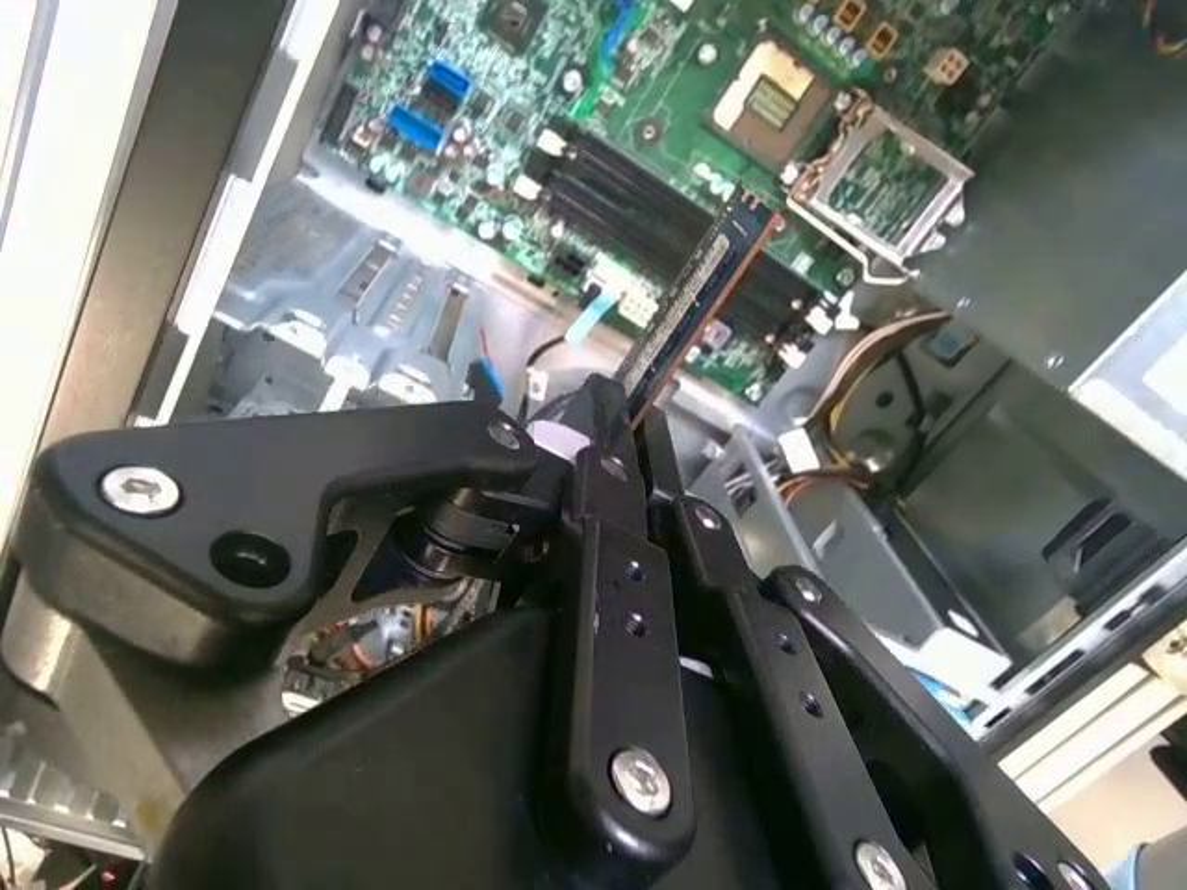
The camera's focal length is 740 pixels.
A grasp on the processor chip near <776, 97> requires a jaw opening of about 4 centimeters.
